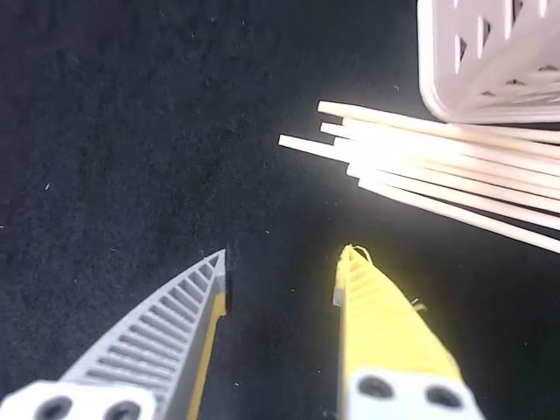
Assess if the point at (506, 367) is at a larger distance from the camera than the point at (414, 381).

Yep

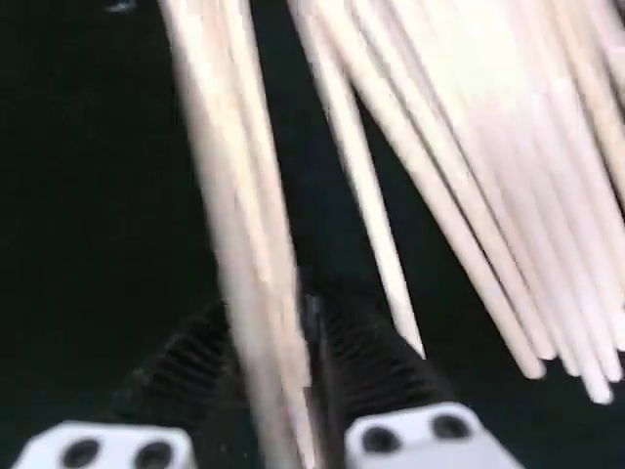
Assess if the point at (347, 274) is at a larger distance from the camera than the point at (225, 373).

Yep

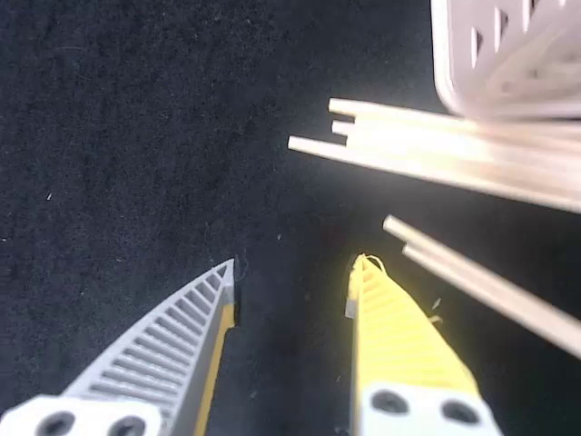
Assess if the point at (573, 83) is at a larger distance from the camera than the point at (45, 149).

Nope

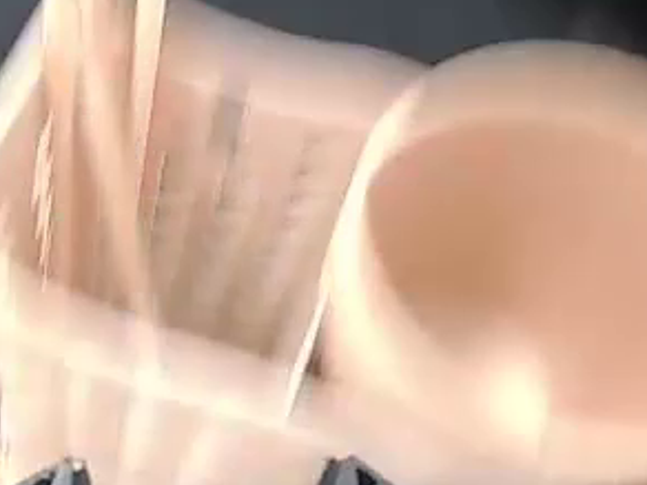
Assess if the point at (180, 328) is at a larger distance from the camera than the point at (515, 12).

Nope

